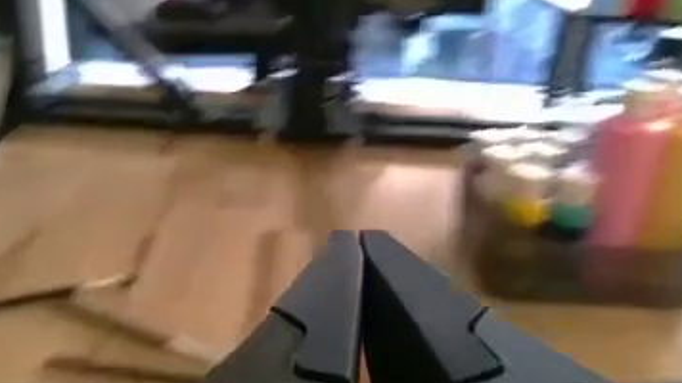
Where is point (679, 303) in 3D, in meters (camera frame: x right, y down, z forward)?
(0.266, 0.087, 0.509)

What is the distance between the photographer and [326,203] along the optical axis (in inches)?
24.70

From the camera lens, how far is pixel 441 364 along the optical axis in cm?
6.5

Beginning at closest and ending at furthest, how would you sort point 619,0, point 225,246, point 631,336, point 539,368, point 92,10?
1. point 539,368
2. point 631,336
3. point 225,246
4. point 92,10
5. point 619,0

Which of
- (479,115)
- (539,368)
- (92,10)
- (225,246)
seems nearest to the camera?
(539,368)

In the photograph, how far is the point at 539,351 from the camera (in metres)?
0.068

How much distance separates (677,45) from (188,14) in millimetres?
2855

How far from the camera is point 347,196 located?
2.115 feet

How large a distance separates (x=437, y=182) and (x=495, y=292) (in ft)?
0.683

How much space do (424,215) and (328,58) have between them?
9.22 inches

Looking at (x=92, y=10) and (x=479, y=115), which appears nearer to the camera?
(x=92, y=10)

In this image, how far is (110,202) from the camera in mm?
591

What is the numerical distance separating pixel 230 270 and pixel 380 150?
1.035ft

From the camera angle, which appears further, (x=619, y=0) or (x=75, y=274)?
(x=619, y=0)

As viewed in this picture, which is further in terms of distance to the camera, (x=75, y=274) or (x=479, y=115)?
(x=479, y=115)

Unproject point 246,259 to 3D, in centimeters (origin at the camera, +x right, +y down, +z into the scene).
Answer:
(-8.0, 5.6, 52.5)

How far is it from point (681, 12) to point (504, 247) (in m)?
2.128

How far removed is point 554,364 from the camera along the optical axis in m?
0.065

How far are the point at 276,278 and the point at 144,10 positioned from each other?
2.374 ft

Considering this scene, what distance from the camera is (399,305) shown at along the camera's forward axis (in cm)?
8.0

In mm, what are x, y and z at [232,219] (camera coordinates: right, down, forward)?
(-102, 25, 583)

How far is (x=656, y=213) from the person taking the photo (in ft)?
1.633

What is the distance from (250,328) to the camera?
0.445 meters
